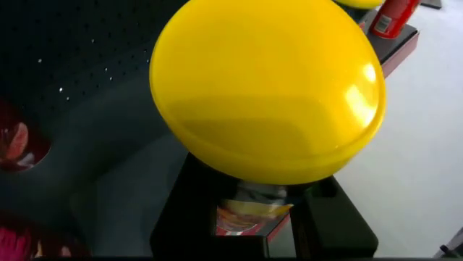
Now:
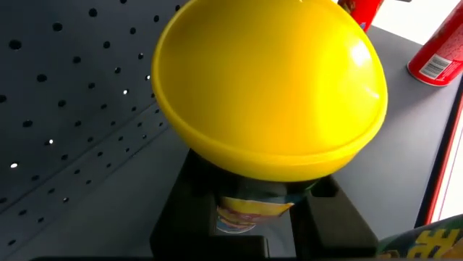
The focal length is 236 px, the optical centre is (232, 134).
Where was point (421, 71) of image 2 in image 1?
[375, 28]
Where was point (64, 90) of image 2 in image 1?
out of view
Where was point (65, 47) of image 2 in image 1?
out of view
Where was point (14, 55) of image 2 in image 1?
out of view
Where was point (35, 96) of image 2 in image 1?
out of view
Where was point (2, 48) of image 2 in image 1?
out of view
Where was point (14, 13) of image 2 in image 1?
out of view
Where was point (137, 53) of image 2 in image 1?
out of view
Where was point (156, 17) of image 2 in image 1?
out of view
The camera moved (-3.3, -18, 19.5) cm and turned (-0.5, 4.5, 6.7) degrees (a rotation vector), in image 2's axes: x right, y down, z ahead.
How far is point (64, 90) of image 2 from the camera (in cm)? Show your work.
Same point in image 1: out of view, so can't triangulate
Estimated depth ≈ 18.7 cm
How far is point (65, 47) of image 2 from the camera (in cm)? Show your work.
Same point in image 1: out of view, so can't triangulate
Estimated depth ≈ 17.1 cm
